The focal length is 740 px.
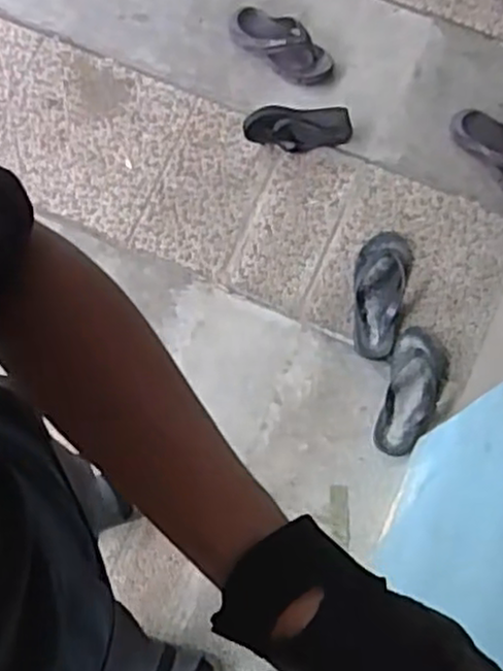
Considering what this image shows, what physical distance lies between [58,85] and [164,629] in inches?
51.04

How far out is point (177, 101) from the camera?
6.013 ft

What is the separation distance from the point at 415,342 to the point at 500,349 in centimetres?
18.4

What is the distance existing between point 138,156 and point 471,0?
913 millimetres

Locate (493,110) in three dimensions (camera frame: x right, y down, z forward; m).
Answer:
(0.558, -0.509, 1.821)

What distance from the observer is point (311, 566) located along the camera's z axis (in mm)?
373

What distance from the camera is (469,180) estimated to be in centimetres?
177.5

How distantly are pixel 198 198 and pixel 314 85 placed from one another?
0.39 m

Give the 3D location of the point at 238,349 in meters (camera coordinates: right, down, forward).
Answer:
(-0.029, 0.035, 1.631)

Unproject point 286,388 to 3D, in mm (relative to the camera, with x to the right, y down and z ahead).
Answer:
(76, 119, 1623)

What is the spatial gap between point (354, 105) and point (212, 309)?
0.57 metres

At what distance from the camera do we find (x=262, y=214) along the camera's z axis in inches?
69.26

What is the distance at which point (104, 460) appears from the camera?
0.42 m

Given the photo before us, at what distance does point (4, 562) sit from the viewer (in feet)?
1.26

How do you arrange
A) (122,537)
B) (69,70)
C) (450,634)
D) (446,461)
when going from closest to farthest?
(450,634) < (446,461) < (122,537) < (69,70)

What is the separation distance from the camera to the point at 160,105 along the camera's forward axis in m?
1.82

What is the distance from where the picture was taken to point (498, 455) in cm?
95.9

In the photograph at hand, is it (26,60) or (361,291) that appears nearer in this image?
(361,291)

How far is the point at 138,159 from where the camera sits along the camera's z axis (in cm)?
178.8

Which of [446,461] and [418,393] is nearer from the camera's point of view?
[446,461]

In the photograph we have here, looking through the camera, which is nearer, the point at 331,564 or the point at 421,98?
the point at 331,564

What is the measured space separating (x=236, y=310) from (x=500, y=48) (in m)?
0.93

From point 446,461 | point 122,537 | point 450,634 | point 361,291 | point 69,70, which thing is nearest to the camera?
point 450,634
